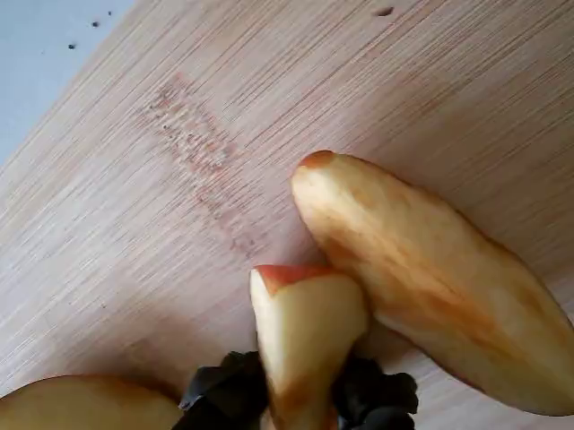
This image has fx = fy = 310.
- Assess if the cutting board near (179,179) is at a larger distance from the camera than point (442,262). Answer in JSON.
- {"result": true}
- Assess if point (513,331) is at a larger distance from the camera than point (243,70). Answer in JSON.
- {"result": false}
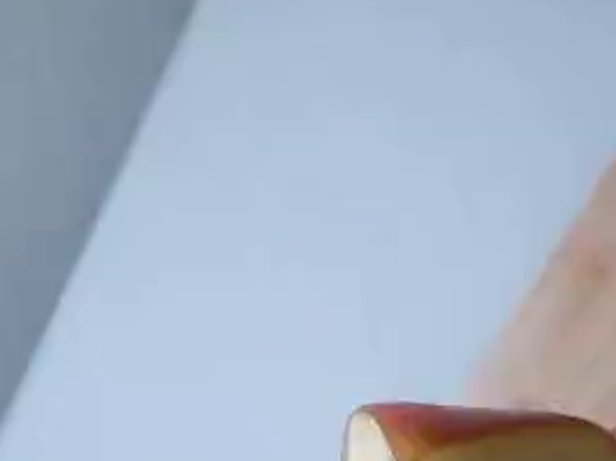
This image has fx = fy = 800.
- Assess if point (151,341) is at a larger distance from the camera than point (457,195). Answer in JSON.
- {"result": true}
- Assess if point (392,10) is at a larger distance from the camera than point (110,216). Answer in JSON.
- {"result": false}
